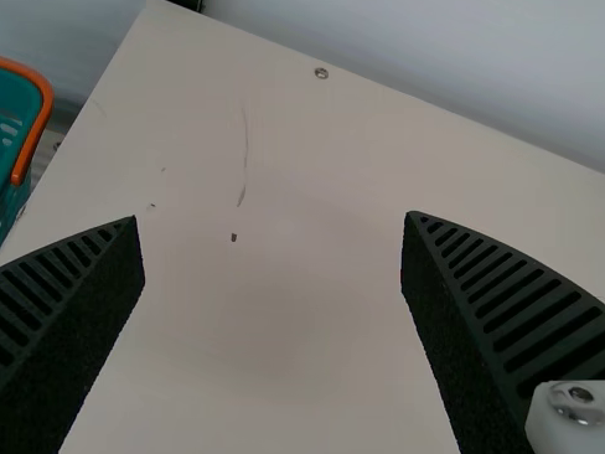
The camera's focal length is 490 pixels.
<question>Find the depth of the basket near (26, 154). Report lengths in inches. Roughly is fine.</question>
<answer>13 in</answer>
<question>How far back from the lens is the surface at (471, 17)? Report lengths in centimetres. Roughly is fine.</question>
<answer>47 cm</answer>
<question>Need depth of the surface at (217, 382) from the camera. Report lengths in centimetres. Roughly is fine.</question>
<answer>28 cm</answer>
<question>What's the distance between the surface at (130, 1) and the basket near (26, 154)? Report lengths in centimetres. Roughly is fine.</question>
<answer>23 cm</answer>
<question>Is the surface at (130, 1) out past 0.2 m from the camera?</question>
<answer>Yes</answer>
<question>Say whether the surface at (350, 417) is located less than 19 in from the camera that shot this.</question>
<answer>Yes</answer>
